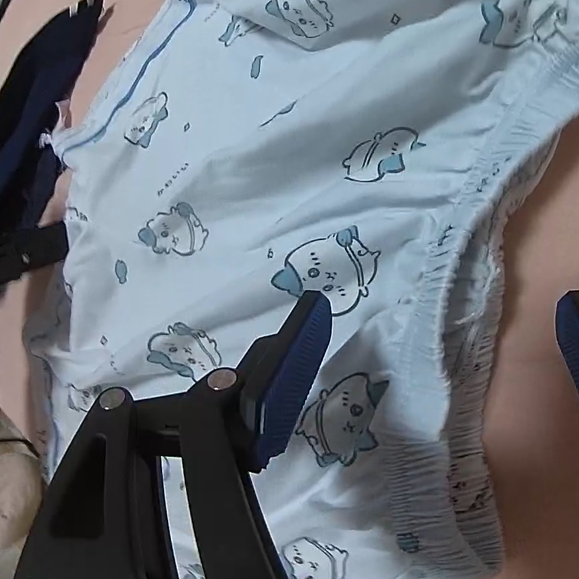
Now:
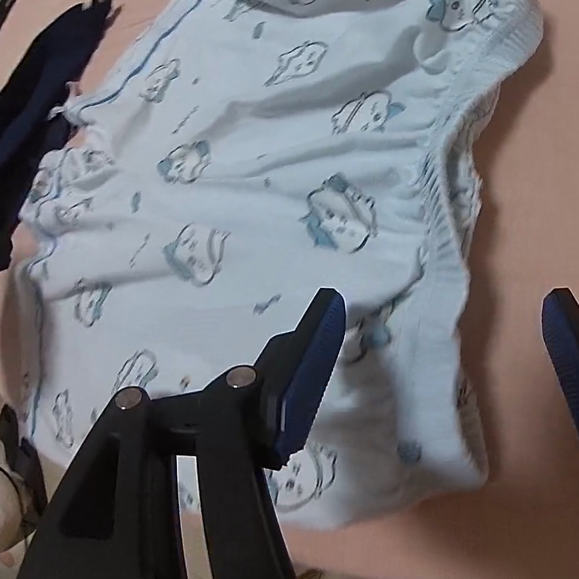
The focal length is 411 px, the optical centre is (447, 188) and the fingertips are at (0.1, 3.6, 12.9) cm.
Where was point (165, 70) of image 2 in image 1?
[153, 106]
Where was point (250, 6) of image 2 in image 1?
[247, 27]
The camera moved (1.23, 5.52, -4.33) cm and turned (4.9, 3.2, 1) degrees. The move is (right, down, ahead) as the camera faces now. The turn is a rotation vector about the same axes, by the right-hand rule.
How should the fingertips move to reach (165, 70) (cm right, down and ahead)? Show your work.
Same point in image 1: (153, 106)
Lens distortion: too large to triangulate
Estimated depth ≈ 23.9 cm
Right of the camera ≈ -20.6 cm
Down from the camera ≈ -8.6 cm
Offset = (right, down, depth) − fingertips = (-20.6, -8.6, 23.9) − (0.1, 3.6, 12.9) = (-20.7, -12.2, 11.0) cm
Would the fingertips close on that exact spot? no
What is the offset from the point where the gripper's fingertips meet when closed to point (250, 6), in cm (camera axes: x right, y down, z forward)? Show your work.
Same point in image 1: (247, 27)
Lens distortion: too large to triangulate
Estimated depth ≈ 24.4 cm
Right of the camera ≈ -13.9 cm
Down from the camera ≈ -12.9 cm
Offset = (right, down, depth) − fingertips = (-13.9, -12.9, 24.4) − (0.1, 3.6, 12.9) = (-14.0, -16.5, 11.5) cm
Would the fingertips close on that exact spot? no
